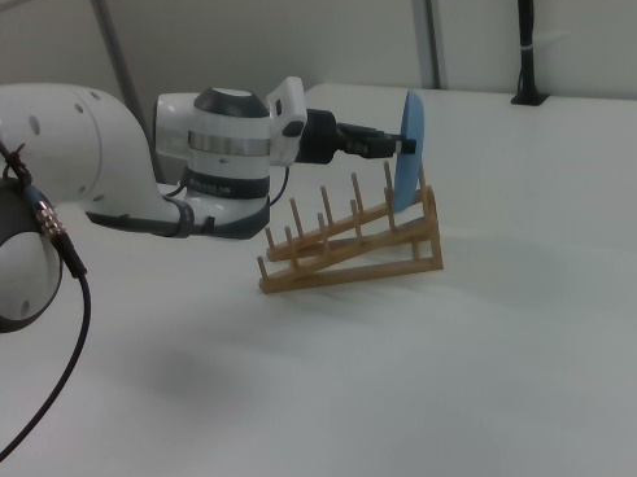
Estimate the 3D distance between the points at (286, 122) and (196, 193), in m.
0.15
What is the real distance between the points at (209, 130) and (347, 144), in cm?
22.2
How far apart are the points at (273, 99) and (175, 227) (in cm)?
25.8
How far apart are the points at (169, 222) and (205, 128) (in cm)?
13.4
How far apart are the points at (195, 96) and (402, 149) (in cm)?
29.7
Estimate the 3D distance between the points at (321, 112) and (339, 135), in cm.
4.1
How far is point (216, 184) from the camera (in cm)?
92.7
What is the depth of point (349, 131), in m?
1.10
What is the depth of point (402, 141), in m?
1.13
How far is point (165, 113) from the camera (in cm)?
96.9
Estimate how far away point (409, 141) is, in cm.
113.6
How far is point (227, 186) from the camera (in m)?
0.93
